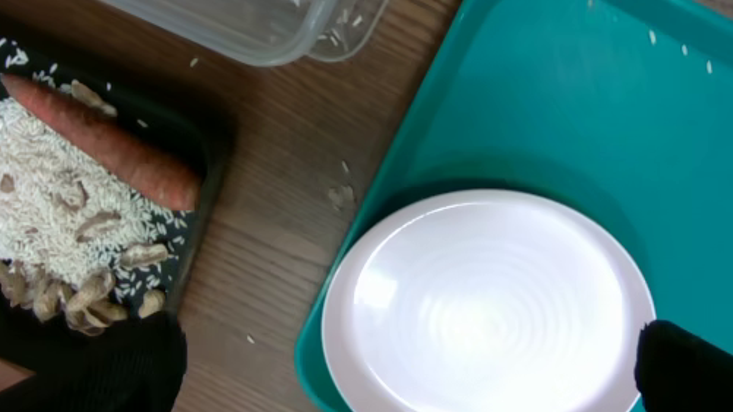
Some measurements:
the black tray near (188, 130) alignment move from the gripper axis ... 12.3 cm to the left, 2.2 cm down
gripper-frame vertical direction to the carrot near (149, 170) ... down
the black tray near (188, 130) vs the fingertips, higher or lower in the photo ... higher
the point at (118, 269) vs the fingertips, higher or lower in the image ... higher
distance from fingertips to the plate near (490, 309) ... 20.2 cm
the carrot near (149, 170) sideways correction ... 13.9 cm to the left
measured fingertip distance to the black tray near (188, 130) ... 21.1 cm
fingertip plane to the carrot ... 15.4 cm
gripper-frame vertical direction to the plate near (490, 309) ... down
